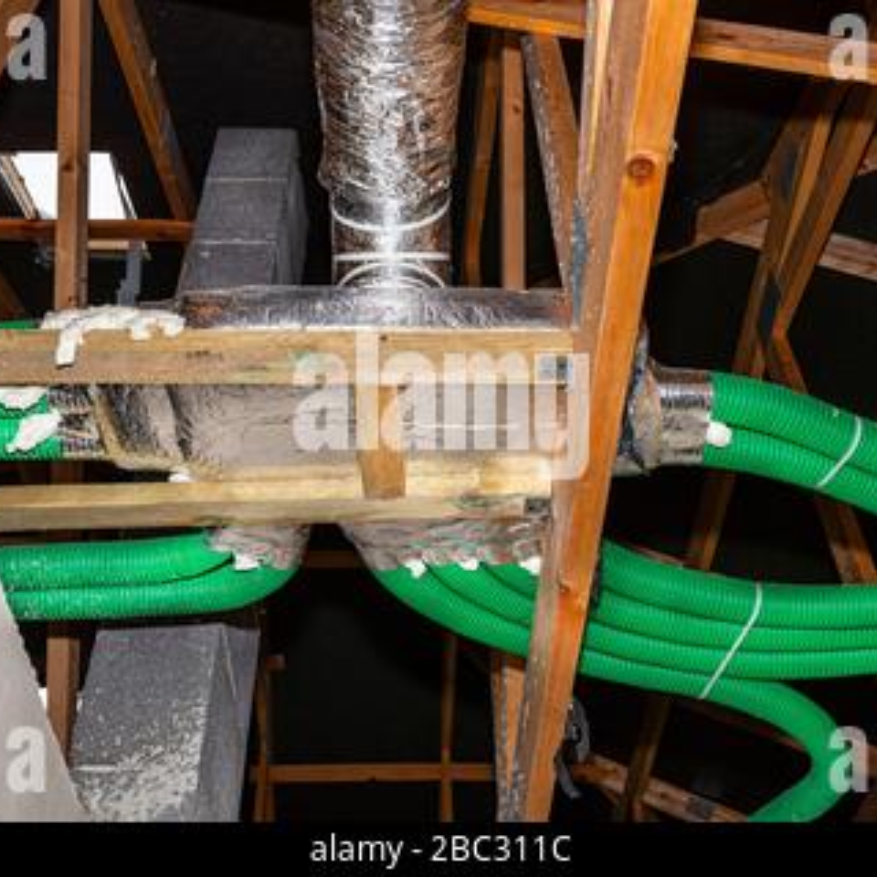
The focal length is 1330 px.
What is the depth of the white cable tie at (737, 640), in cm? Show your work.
Endpoints: (763, 586), (705, 699)
Actual span: about 22.5 cm
Span in pixels = sqrt((763 - 705)^2 + (699 - 586)^2) = 127 px
Distance = focal length * actual span / span in pixels = 1330 * 22.5 / 127 = 235.6 cm
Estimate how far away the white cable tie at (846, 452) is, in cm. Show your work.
Endpoints: (860, 417), (820, 490)
Actual span: about 12.9 cm
Span in pixels = sqrt((860 - 820)^2 + (490 - 417)^2) = 83 px
Distance = focal length * actual span / span in pixels = 1330 * 12.9 / 83 = 206.7 cm
